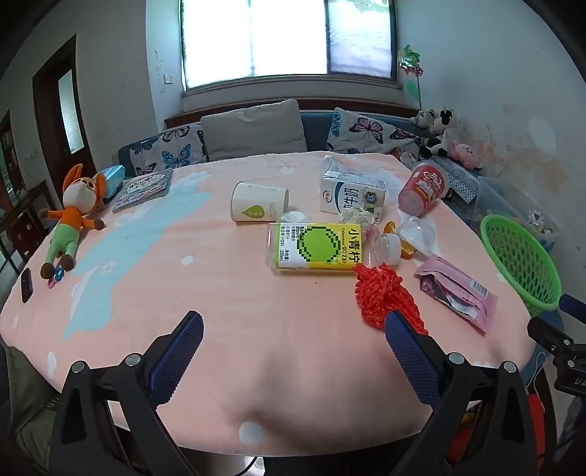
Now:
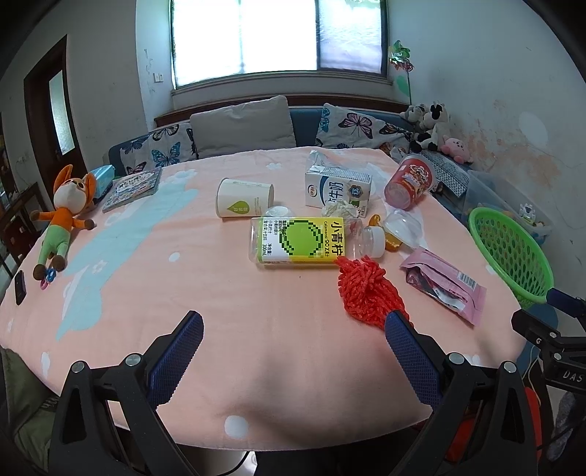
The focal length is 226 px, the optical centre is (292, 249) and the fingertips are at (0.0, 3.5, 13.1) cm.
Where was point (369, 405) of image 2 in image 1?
[384, 411]
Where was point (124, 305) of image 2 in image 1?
[134, 307]
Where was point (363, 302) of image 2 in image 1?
[380, 309]
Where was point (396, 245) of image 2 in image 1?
[410, 253]
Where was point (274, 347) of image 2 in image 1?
[289, 353]
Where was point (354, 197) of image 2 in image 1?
[369, 204]
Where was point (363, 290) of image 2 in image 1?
[382, 298]
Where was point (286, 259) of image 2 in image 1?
[303, 265]
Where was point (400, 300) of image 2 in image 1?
[416, 307]
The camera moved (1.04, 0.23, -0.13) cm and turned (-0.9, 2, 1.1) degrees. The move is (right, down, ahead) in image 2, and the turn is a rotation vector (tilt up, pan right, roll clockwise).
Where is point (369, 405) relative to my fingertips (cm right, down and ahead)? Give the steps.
In image 1: (384, 411)
Lens distortion: too large to triangulate
Depth by eye ~ 15.5 cm
Right of the camera ~ 6.7 cm
Down from the camera ~ 13.7 cm
From the fingertips = (right, down, depth) - fingertips = (6.7, 13.7, 15.5) - (0.0, 3.5, 13.1) = (6.7, 10.2, 2.4) cm
Would closing now pinch that exact spot? no
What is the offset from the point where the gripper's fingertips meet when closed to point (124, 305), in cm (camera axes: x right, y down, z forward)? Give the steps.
In image 1: (134, 307)
Lens distortion: too large to triangulate
Depth by eye ~ 23.8 cm
Right of the camera ~ -22.8 cm
Down from the camera ~ 7.7 cm
From the fingertips = (right, down, depth) - fingertips = (-22.8, 7.7, 23.8) - (0.0, 3.5, 13.1) = (-22.8, 4.2, 10.7) cm
Would closing now pinch that exact spot? no
